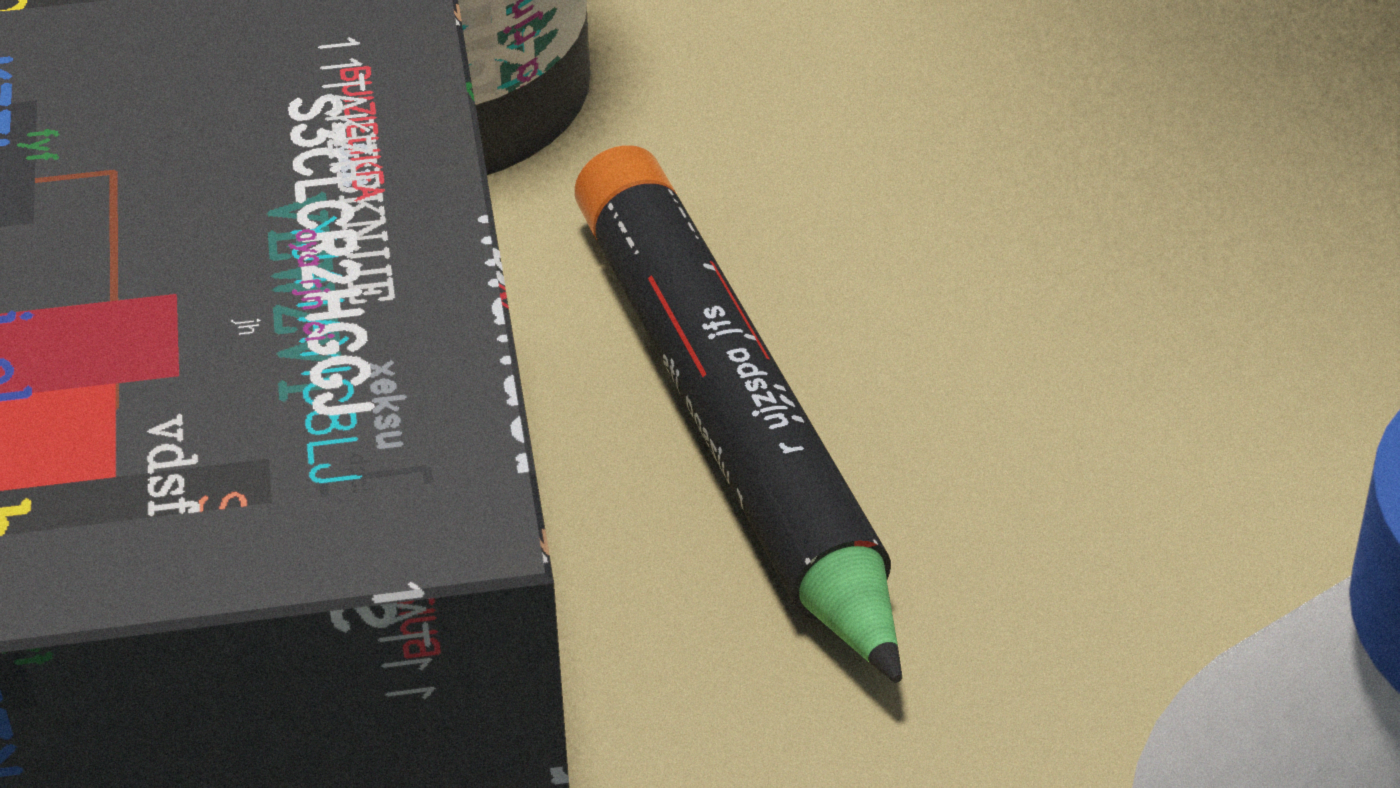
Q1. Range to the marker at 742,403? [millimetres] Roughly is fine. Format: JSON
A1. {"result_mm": 396}

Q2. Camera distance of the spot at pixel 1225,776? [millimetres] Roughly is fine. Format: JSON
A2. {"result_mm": 225}

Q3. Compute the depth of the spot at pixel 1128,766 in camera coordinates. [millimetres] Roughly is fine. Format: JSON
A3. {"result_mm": 365}

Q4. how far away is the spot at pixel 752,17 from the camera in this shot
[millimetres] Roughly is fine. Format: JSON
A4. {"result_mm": 491}

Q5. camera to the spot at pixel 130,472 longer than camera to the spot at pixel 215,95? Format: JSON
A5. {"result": false}

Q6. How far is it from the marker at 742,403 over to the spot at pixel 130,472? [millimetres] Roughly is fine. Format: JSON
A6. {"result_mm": 121}

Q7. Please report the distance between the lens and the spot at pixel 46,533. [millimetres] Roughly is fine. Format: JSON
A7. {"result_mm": 289}

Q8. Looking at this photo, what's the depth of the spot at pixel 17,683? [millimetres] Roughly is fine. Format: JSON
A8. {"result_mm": 281}

